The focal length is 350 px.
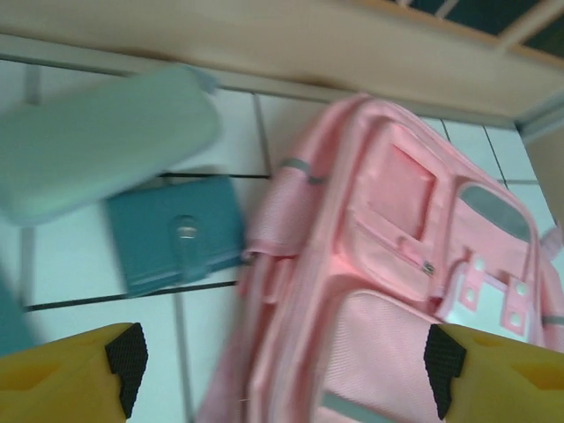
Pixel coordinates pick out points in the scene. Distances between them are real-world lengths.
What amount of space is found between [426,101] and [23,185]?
0.51 meters

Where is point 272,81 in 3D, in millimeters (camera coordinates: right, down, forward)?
(-9, -150, 394)

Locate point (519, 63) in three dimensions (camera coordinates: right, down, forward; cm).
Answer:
(33.4, -21.0, 48.1)

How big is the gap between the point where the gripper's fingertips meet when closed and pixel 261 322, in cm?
17.8

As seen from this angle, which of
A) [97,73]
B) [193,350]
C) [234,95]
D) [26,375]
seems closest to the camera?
[26,375]

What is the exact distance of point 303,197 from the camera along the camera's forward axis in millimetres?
293

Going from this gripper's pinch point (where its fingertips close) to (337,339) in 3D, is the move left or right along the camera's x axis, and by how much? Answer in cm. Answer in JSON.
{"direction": "right", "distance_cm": 4.0}

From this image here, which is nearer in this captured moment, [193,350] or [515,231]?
[193,350]

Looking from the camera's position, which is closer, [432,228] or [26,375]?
[26,375]

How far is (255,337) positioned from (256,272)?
0.160 feet

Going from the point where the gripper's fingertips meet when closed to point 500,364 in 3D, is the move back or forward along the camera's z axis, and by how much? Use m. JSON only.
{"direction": "back", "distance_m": 0.026}

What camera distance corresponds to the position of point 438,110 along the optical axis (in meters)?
0.52

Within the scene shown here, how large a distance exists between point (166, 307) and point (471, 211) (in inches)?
11.99

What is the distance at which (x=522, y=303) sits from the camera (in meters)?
0.35

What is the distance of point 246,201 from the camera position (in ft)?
1.08

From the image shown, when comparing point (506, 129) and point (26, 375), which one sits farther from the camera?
point (506, 129)

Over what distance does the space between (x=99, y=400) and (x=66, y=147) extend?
0.696 feet

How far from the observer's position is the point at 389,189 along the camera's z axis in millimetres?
325

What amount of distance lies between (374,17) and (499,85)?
28.9cm

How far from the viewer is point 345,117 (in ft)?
1.08

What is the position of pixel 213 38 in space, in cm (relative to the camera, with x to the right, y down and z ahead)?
(-6.5, -17.0, 33.6)

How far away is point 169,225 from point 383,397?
0.21 meters

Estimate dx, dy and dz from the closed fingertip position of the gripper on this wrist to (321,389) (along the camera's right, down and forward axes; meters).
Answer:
(0.026, 0.083, 0.138)

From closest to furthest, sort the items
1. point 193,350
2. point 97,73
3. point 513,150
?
1. point 193,350
2. point 97,73
3. point 513,150

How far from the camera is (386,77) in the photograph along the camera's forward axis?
1.465 feet

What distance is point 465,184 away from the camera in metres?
0.36

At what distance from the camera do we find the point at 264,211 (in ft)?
0.94
